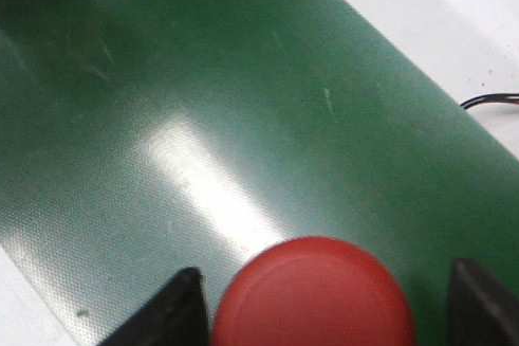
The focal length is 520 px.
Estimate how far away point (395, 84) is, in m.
0.192
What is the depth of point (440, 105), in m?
0.190
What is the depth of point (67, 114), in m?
0.188
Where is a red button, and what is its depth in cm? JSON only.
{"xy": [313, 331], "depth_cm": 10.8}
